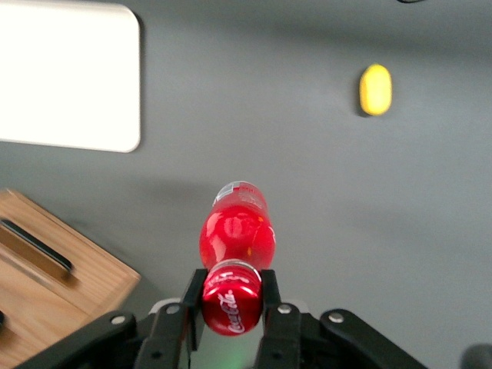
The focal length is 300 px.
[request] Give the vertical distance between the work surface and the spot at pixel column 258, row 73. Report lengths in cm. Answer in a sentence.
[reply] Measured up from the work surface, the spot at pixel column 258, row 73 is at 0.0 cm.
